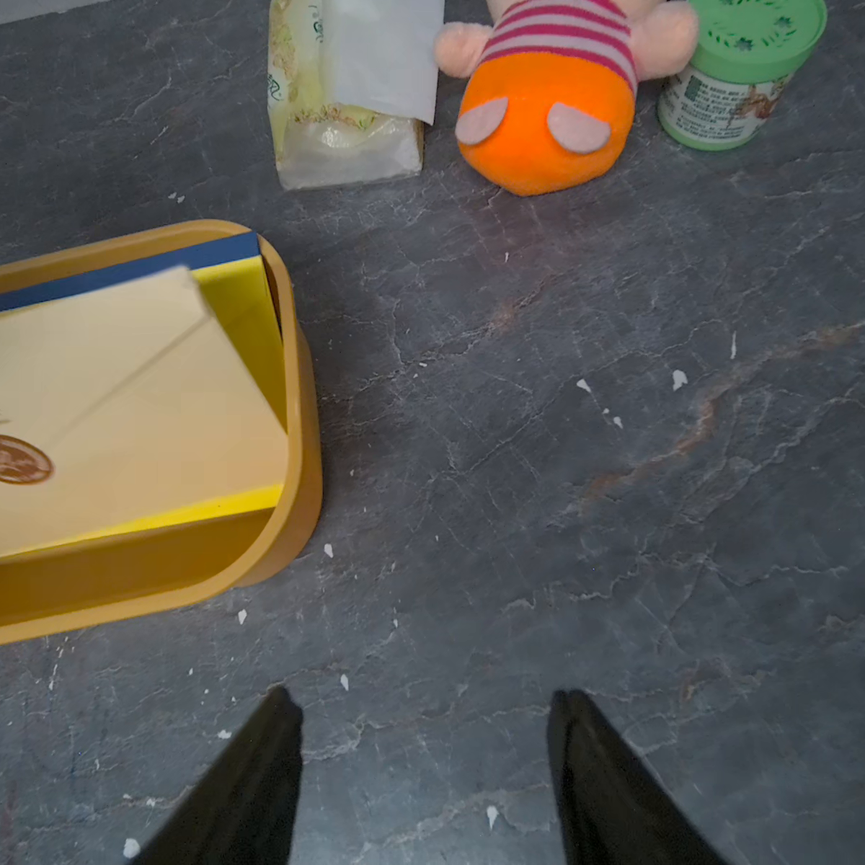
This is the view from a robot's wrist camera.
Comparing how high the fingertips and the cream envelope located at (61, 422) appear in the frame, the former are lower.
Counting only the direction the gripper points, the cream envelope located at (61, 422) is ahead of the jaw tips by 11.5 cm.
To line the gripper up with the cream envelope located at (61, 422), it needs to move 15.3 cm to the left.
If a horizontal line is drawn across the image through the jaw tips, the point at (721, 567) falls above it.
